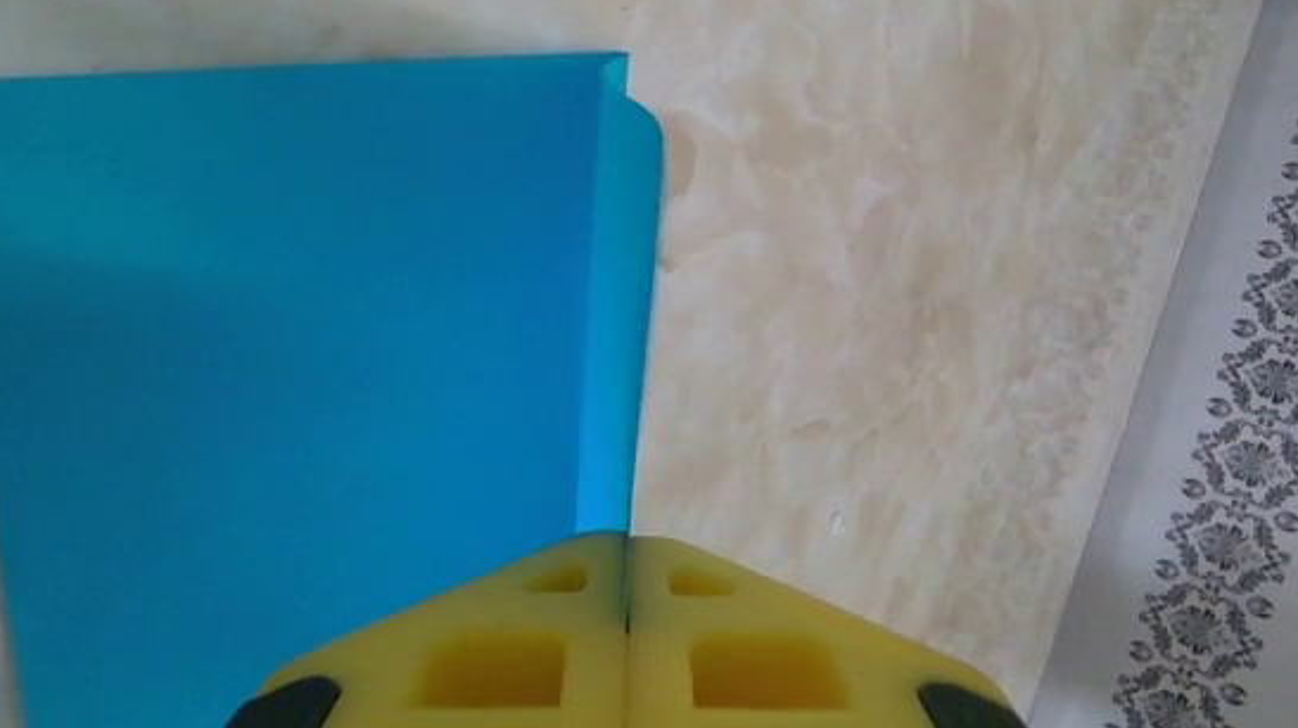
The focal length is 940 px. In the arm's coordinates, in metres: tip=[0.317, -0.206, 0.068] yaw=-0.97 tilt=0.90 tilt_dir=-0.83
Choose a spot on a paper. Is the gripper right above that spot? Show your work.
Paper: pixel (283, 380)
Spot straight below the gripper: (338, 422)
Gap right in the image ≈ -0.007 m
Gap up in the image ≈ 0.010 m
Image right, in the arm's axes = (cos(yaw), sin(yaw)) = (cos(-0.97), sin(-0.97)) = (0.565, -0.825)
Image up, in the arm's axes = (-sin(yaw), cos(yaw)) = (0.825, 0.565)
Move = gap right × image right + gap up × image up = -0.007 × (0.565, -0.825) + 0.010 × (0.825, 0.565) = (0.004, 0.011) m
New position = tip + move = (0.317, -0.206) + (0.004, 0.011) = (0.321, -0.195) m
Distance to move = √(0.004² + 0.011²) = 0.012 m
Lined up (within 0.02 m)? 0.012 < 0.02, so yes
